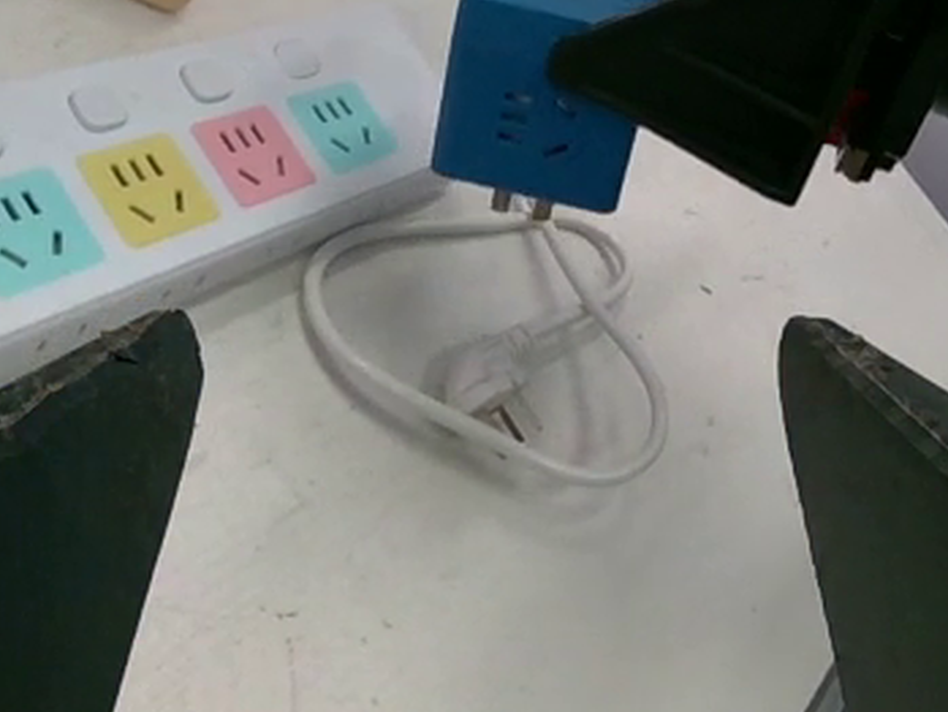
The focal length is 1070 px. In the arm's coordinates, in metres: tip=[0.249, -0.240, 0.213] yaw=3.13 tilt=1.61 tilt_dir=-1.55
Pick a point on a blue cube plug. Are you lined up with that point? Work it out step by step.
Blue cube plug: at (517, 134)
Going straight down, the gripper lands at: (57, 702)
Gap right in the picture ~ 0.059 m
Gap up in the picture ~ 0.147 m
Picture right, in the arm's axes = (cos(yaw), sin(yaw)) = (cos(3.13), sin(3.13)) = (-1.000, 0.012)
Picture up, in the arm's axes = (-sin(yaw), cos(yaw)) = (-0.012, -1.000)
Move = gap right * picture right + gap up * picture up = 0.059 * (-1.000, 0.012) + 0.147 * (-0.012, -1.000) = (-0.061, -0.146) m
New position = tip + move = (0.249, -0.240) + (-0.061, -0.146) = (0.188, -0.386) m
Length of the move = sqrt((-0.061)**2 + (-0.146)**2) = 0.158 m
Lined up (within 0.02 m)? 0.158 >= 0.02, so no
